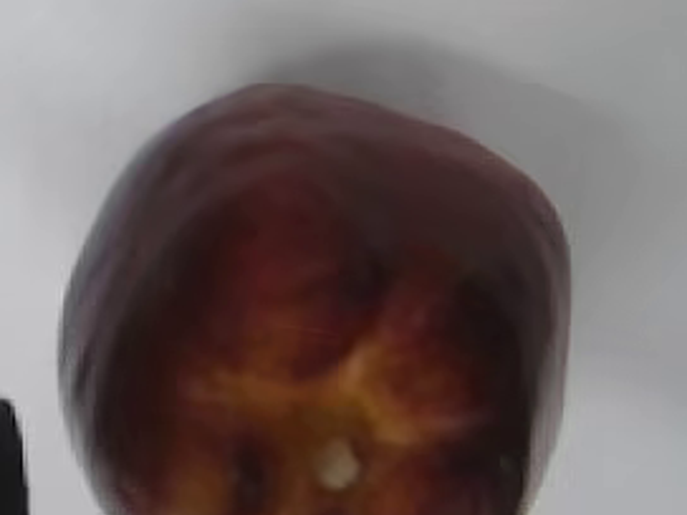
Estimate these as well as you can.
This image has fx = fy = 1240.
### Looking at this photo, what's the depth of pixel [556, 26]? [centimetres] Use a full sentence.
In camera coordinates, pixel [556, 26] has a depth of 17.8 cm.

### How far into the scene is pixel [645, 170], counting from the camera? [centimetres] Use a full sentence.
The distance between the lens and pixel [645, 170] is 18.3 cm.

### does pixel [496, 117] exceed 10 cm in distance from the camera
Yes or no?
Yes.

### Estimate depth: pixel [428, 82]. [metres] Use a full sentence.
The depth of pixel [428, 82] is 0.178 m.

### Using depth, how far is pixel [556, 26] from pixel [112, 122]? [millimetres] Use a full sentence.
The straight-line distance between pixel [556, 26] and pixel [112, 122] is 66 mm.

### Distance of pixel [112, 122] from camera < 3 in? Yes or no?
No.

